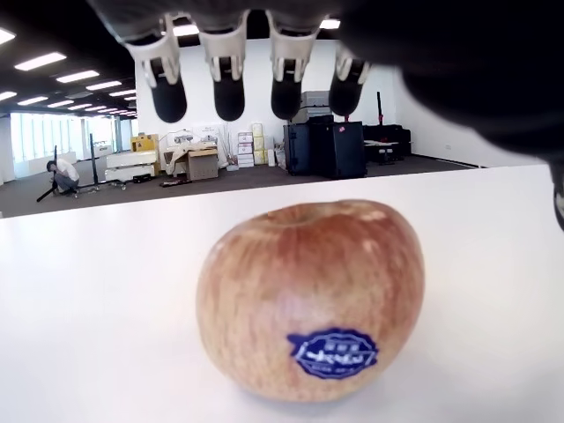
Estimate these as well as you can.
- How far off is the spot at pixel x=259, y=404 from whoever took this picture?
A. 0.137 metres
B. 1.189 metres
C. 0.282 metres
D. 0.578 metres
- A. 0.137 metres
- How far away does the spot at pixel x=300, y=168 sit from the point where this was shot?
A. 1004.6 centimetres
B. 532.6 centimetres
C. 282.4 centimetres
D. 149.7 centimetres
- B. 532.6 centimetres
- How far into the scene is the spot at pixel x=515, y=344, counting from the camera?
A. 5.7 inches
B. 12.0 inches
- A. 5.7 inches
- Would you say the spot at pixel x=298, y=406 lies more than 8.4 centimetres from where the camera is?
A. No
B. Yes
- B. Yes
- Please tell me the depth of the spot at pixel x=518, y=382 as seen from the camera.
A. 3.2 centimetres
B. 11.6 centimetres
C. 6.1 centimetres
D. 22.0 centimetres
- B. 11.6 centimetres
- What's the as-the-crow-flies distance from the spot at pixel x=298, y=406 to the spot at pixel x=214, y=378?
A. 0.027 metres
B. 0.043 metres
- B. 0.043 metres
